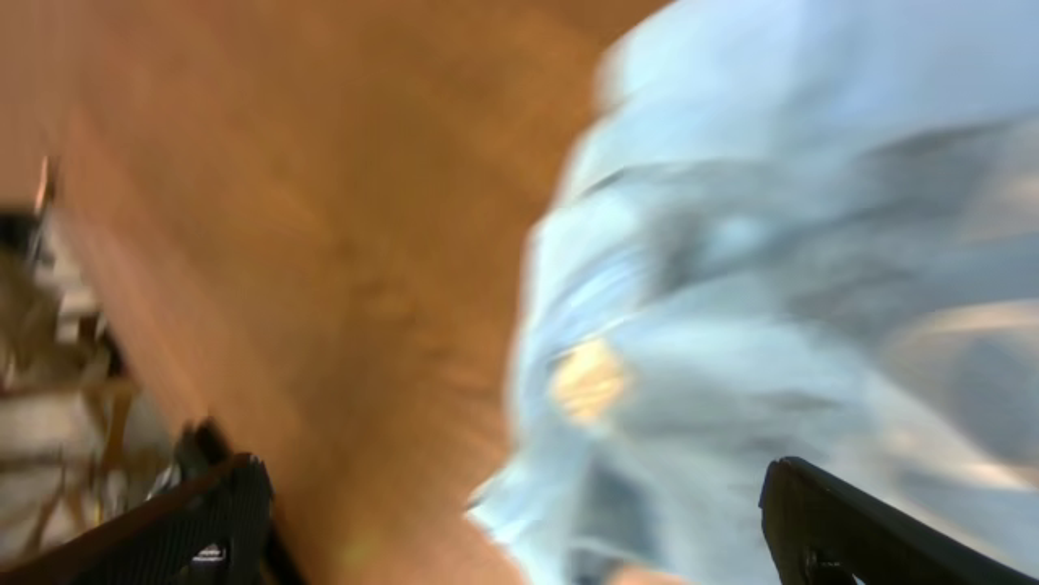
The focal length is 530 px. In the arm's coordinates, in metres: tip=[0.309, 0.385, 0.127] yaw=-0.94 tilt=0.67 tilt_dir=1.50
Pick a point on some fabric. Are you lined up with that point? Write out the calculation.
Fabric: pixel (781, 290)
Spot straight below the gripper: (690, 376)
Gap right in the image ~ 0.032 m
Gap up in the image ~ 0.034 m
Image right, in the arm's axes = (cos(yaw), sin(yaw)) = (cos(-0.94), sin(-0.94)) = (0.590, -0.808)
Image up, in the arm's axes = (-sin(yaw), cos(yaw)) = (0.808, 0.590)
Move = gap right * image right + gap up * image up = 0.032 * (0.590, -0.808) + 0.034 * (0.808, 0.590) = (0.046, -0.006) m
New position = tip + move = (0.309, 0.385) + (0.046, -0.006) = (0.355, 0.379) m
Length of the move = sqrt(0.046**2 + (-0.006)**2) = 0.046 m
Lined up (within 0.02 m)? 0.046 >= 0.02, so no
